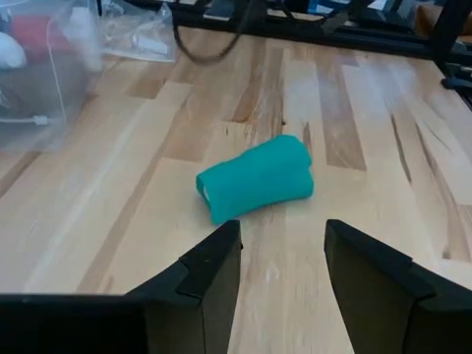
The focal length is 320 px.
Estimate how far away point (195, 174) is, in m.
0.338
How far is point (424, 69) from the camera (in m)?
0.625
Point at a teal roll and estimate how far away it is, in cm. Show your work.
Pixel: (265, 177)
Edges: (209, 205), (310, 158)
Size in the image = sqrt((310 - 209)^2 + (205 - 158)^2) = 111 px
Real size: about 10.8 cm
Distance = focal length * real size / size in the image = 320 * 10.8 / 111 = 31.1 cm
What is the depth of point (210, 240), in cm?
8.8
